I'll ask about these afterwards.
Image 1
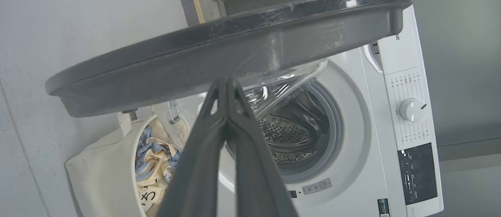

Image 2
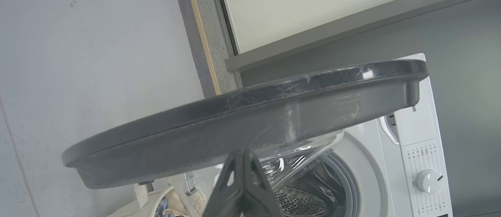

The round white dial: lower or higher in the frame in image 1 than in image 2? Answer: higher
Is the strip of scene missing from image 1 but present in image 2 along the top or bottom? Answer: top
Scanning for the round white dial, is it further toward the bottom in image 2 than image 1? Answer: yes
